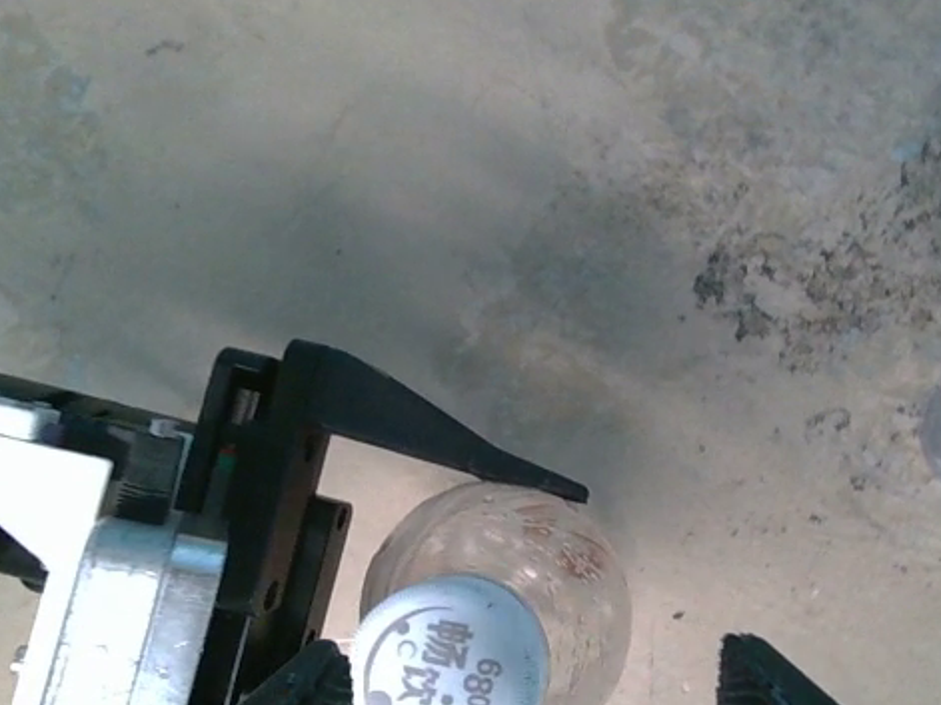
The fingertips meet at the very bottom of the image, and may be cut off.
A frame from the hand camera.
what's the in-plane offset to the white cap at (450, 682) from the tool tip's line
Roughly is fine.
Answer:
0.01 metres to the left and 0.02 metres down.
